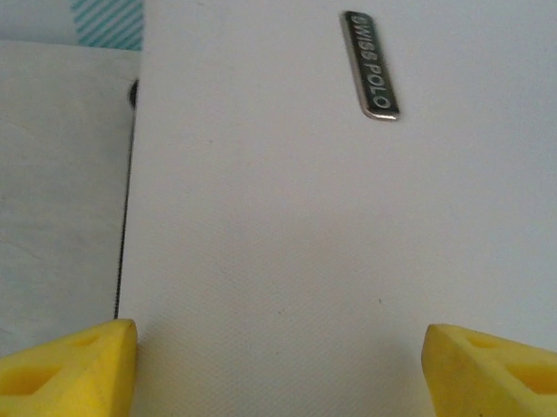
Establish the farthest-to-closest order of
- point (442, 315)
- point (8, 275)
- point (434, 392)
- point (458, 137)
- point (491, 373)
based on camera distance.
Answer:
point (8, 275), point (458, 137), point (442, 315), point (434, 392), point (491, 373)

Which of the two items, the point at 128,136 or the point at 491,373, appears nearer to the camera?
the point at 491,373

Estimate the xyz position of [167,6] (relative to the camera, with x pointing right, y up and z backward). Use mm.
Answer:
(-43, 78, -142)

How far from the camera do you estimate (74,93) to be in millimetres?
348

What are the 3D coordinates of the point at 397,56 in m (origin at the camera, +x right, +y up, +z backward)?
(0.049, 0.062, -0.150)

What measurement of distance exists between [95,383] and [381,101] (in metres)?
0.12

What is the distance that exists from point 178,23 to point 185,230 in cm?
8.4

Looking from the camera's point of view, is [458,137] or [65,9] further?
[65,9]

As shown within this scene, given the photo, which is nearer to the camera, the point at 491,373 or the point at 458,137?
the point at 491,373

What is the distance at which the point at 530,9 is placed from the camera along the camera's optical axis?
181 millimetres

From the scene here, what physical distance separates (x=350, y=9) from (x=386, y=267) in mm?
114

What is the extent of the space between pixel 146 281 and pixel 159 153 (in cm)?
4.0

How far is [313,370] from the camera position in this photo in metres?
0.10

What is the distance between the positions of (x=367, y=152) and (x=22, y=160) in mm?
303

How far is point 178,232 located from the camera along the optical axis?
0.11m

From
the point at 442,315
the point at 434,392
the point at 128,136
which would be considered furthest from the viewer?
the point at 128,136

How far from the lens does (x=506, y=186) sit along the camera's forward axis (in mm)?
132

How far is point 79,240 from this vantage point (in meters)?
0.29

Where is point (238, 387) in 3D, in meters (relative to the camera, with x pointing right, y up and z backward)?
(-0.010, -0.044, -0.092)

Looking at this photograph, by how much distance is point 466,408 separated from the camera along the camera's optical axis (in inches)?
2.90

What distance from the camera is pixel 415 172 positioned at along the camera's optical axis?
128mm

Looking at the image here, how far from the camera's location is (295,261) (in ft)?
0.35

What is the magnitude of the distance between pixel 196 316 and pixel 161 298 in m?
0.01
